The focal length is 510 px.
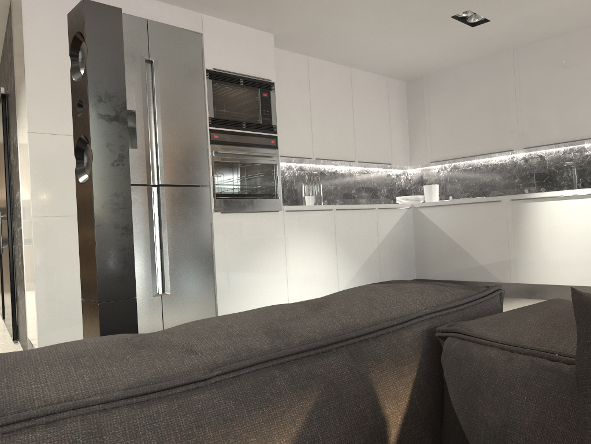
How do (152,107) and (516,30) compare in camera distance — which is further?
(516,30)

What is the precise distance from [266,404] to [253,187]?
12.4ft

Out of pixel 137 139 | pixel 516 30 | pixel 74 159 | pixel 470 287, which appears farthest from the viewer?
pixel 516 30

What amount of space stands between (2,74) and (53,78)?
6.32 feet

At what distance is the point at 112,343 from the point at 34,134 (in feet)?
10.0

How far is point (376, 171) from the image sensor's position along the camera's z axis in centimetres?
614

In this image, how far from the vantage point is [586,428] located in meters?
0.37

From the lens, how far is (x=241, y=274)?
415 centimetres

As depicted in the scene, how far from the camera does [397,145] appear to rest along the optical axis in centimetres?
590

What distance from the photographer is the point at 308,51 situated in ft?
16.1

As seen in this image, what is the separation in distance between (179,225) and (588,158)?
390 centimetres

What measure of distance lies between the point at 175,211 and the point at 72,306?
92 centimetres

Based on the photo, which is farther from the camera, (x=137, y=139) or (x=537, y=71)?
(x=537, y=71)

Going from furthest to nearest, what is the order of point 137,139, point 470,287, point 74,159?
point 137,139
point 74,159
point 470,287

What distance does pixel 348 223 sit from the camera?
4957 mm

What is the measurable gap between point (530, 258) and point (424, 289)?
427cm

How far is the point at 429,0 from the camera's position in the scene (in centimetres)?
383

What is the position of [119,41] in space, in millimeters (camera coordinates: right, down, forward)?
(-348, -361, 1057)

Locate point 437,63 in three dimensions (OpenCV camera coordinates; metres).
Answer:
(1.54, -1.72, 5.39)

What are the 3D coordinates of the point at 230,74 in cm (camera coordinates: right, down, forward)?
(-52, -119, 417)

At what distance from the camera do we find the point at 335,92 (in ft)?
17.3

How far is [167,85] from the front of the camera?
381 cm

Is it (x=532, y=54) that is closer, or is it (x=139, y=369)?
(x=139, y=369)
